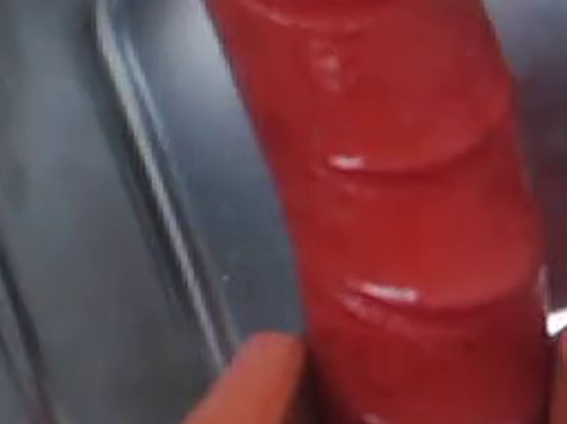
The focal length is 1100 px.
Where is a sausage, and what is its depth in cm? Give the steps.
Location: (367, 233)
Edge pixels: (268, 164), (515, 96)
Apparent size = sqrt((515 - 268)^2 + (164 - 96)^2) = 256 px
Physical size ≈ 2.5 cm
Depth = focal length * physical size / apparent size = 1100 * 2.5 / 256 = 10.7 cm
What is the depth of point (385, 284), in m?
0.103
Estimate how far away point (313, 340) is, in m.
0.110
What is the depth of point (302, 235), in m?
0.107
